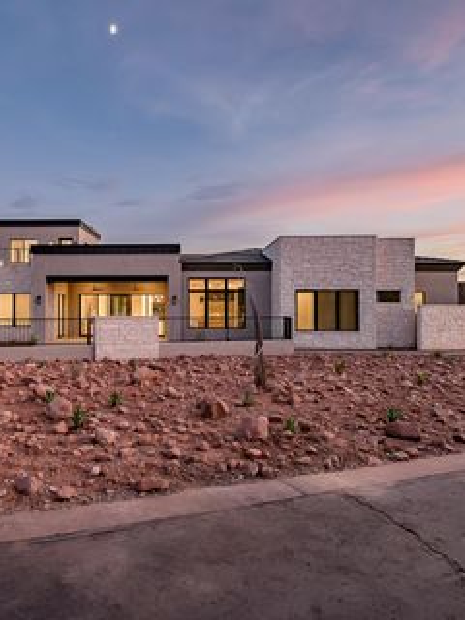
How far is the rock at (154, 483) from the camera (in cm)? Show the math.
Opposite edges: (135, 486), (169, 483)
Actual span ≈ 36.1 cm
Span in the image = sqrt((169 - 135)^2 + (486 - 483)^2) = 34 px
Focal length ≈ 450 px
Distance from the camera = focal length * actual span / span in the image = 450 * 36.1 / 34 = 477.8 cm
